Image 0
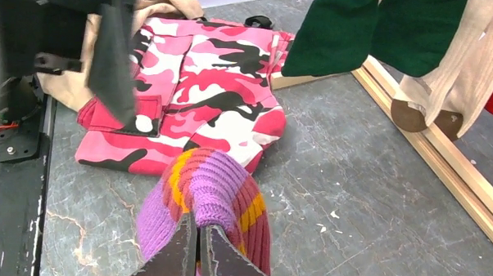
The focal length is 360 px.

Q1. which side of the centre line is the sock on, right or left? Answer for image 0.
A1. Right.

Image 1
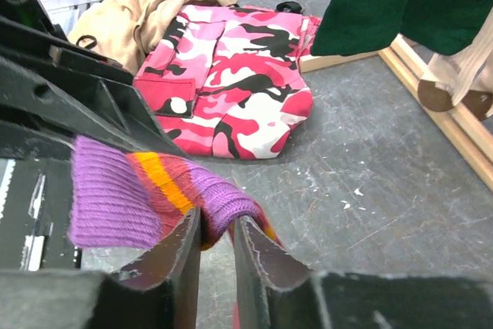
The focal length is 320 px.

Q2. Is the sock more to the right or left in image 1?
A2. Left.

